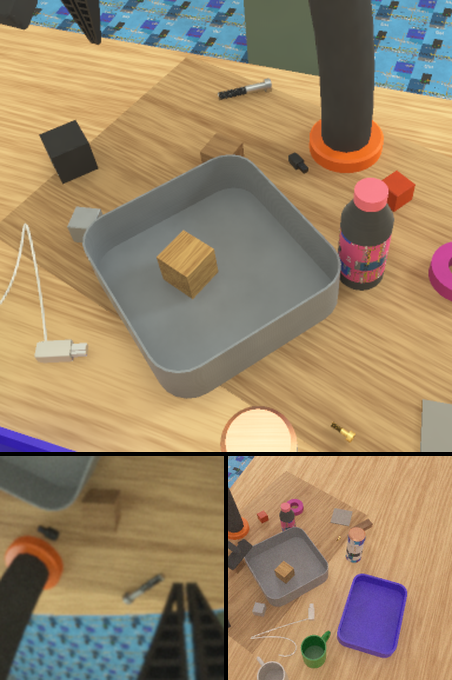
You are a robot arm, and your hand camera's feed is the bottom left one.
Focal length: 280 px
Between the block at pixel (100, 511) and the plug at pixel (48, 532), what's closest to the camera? The block.
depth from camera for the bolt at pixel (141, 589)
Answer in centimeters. 39.6 cm.
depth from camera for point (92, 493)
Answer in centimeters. 31.2 cm.
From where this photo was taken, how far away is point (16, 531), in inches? 15.3 in.
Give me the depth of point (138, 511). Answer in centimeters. 33.1 cm.
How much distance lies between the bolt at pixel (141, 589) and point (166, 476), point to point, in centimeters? 16.7 cm.
